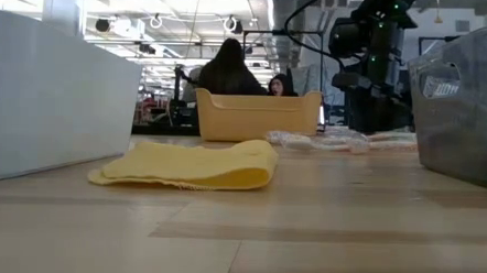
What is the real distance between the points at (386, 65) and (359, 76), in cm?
7.9
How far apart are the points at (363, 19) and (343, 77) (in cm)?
14.5
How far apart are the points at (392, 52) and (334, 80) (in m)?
0.114
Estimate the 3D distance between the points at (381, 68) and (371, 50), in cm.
3.9
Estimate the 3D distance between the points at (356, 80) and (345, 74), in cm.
2.4
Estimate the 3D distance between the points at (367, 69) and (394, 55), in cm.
5.0
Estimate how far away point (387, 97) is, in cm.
61.8
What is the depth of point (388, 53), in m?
0.583
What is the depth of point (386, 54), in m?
0.586
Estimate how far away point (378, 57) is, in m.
0.594
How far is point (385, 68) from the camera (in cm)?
58.7
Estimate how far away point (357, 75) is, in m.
0.535
